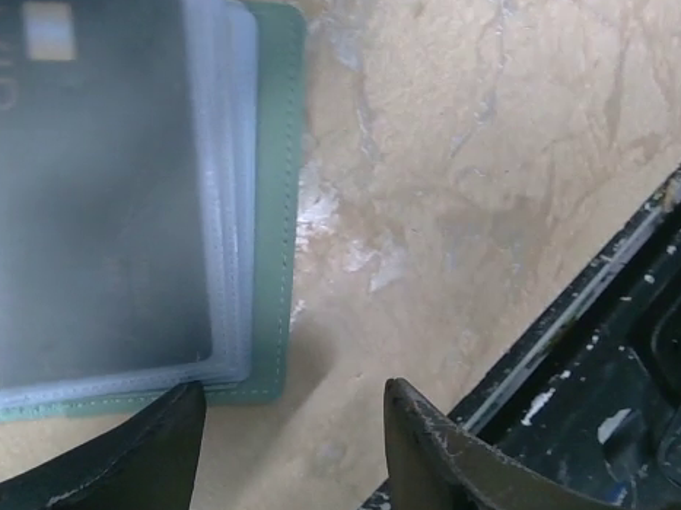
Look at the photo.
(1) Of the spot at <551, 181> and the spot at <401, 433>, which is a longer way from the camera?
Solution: The spot at <551, 181>
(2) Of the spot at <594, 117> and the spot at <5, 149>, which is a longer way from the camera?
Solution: The spot at <594, 117>
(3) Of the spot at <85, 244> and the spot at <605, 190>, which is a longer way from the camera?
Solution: The spot at <605, 190>
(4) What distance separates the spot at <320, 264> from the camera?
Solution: 16.4 centimetres
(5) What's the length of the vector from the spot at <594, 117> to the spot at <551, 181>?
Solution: 2.8 centimetres
